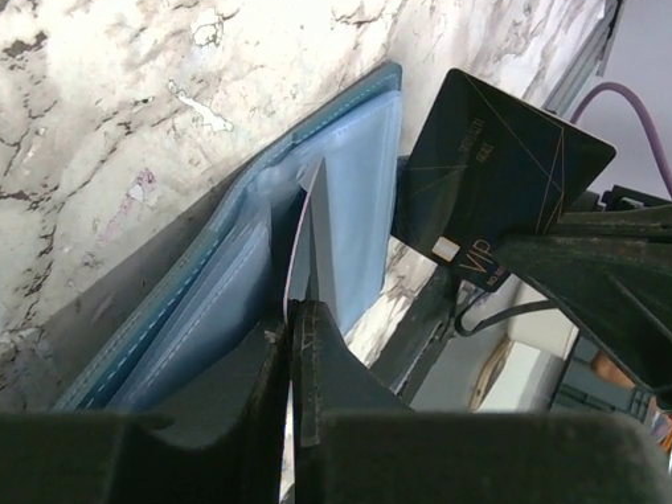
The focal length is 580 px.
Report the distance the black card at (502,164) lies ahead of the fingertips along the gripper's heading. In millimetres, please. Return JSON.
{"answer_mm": 57}
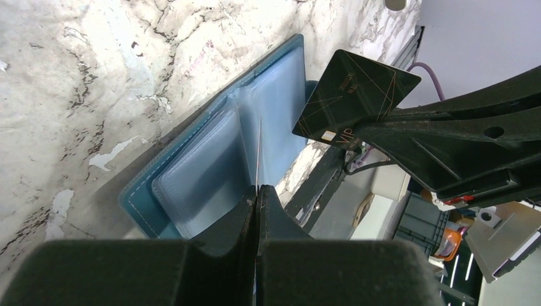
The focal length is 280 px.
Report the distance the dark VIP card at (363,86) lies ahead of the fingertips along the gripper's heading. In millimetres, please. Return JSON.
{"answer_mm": 62}
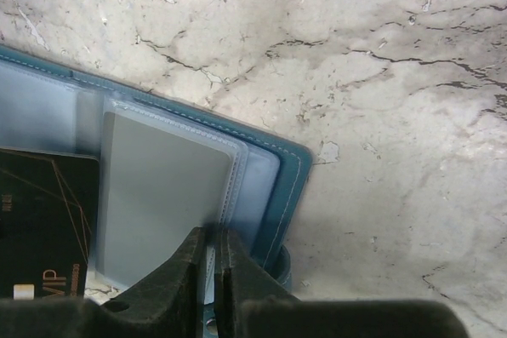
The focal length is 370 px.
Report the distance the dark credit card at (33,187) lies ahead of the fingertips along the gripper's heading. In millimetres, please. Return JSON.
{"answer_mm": 15}
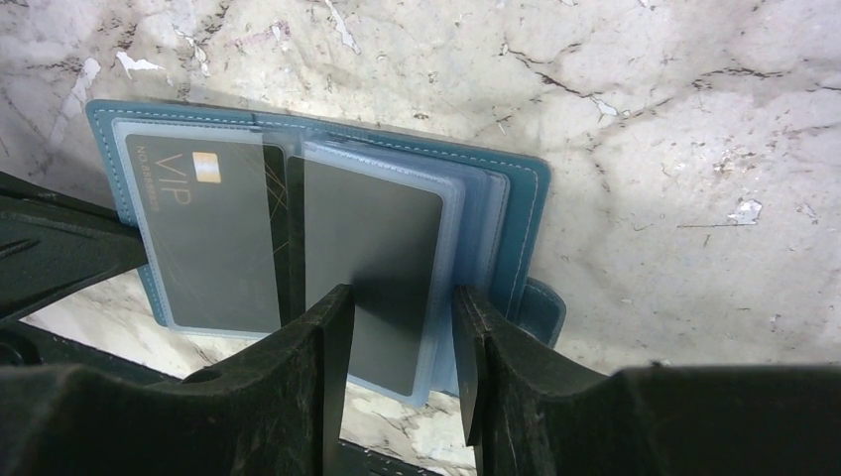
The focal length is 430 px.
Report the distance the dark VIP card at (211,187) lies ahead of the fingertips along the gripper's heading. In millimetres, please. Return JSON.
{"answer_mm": 31}
